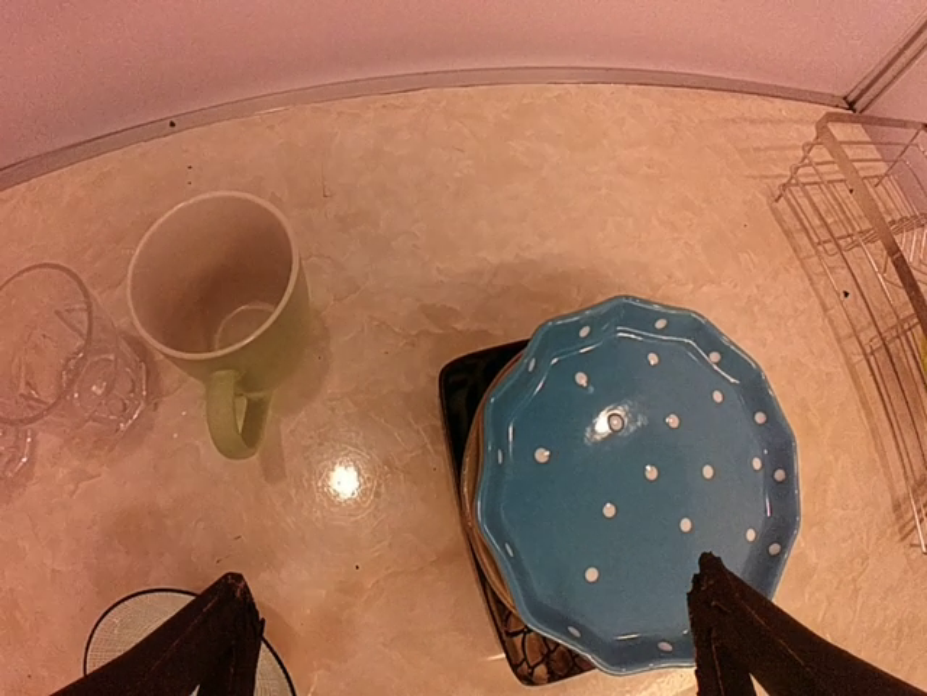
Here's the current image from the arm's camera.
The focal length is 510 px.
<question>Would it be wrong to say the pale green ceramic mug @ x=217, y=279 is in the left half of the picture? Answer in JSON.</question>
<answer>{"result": "no"}</answer>
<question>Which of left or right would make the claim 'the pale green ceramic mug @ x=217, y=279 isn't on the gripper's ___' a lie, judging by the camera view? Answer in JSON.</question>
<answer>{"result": "left"}</answer>
